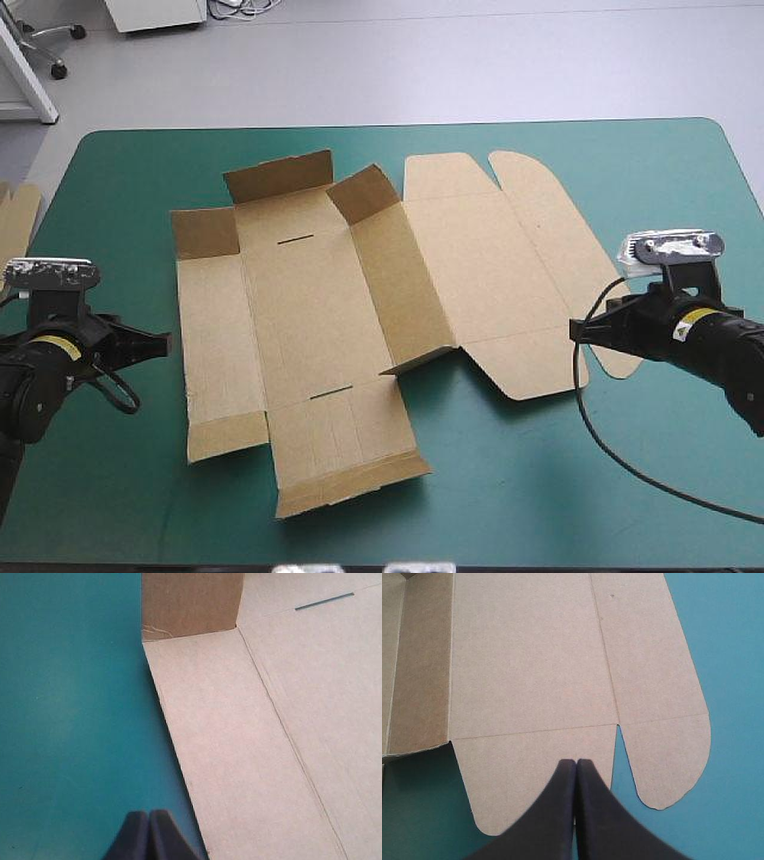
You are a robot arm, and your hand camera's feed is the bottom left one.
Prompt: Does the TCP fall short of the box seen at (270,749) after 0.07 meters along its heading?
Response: yes

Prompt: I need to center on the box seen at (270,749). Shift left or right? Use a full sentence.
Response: Compared with the jaws, the box seen at (270,749) is off to the right.

